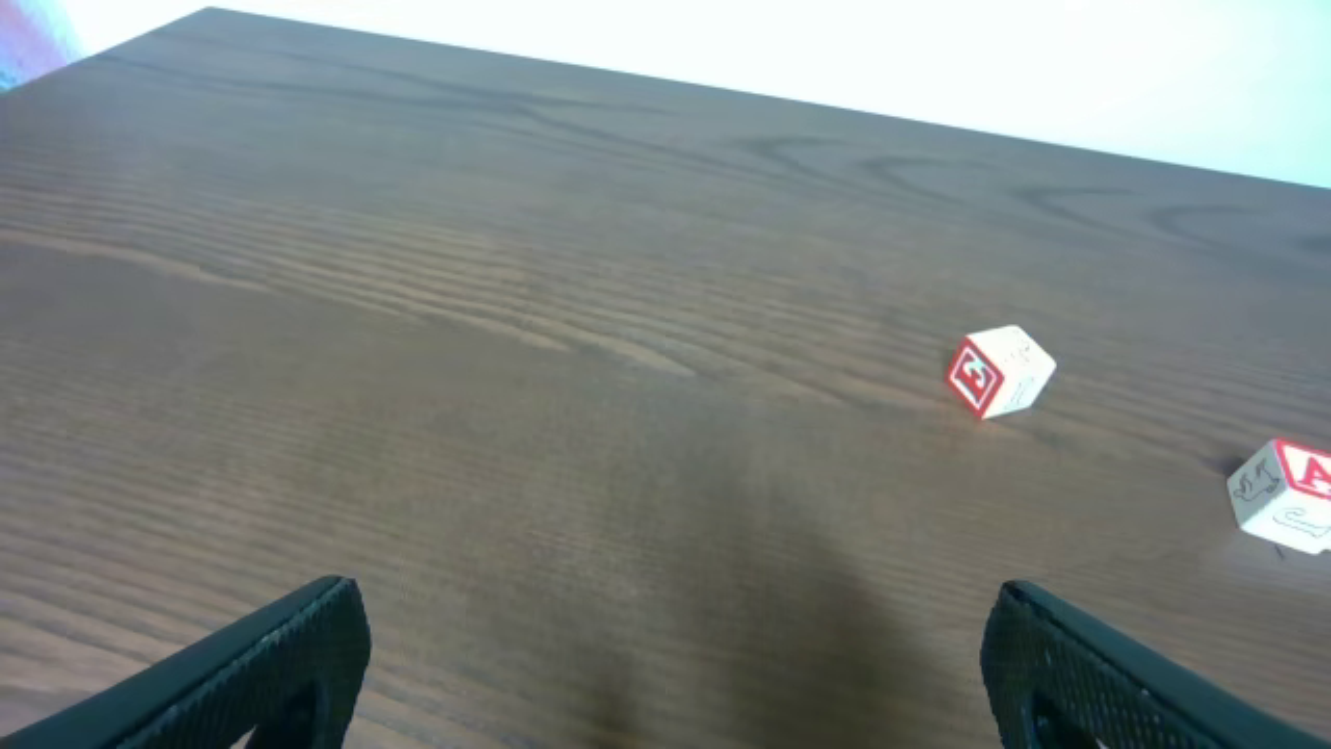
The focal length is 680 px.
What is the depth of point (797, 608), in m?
0.245
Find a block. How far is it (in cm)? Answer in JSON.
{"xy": [1001, 371], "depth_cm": 30.0}
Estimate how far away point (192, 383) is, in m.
0.296
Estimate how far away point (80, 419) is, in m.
0.277
